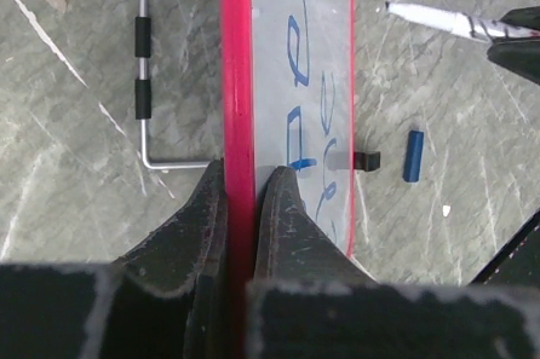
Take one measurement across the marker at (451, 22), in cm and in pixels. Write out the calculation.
Physical size ≈ 5.7 cm
Opposite edges: (386, 8), (519, 38)
Size in pixels = √((519 - 386)² + (38 - 8)²) = 136 px
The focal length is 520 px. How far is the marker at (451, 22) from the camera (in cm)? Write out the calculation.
Depth = focal length × physical size / size in pixels = 520 × 5.7 / 136 = 21.8 cm
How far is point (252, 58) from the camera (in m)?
0.117
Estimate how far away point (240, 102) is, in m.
0.115
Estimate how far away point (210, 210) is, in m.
0.103
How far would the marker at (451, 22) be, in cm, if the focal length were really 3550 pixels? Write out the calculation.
Depth = focal length × physical size / size in pixels = 3550 × 5.7 / 136 = 148.8 cm
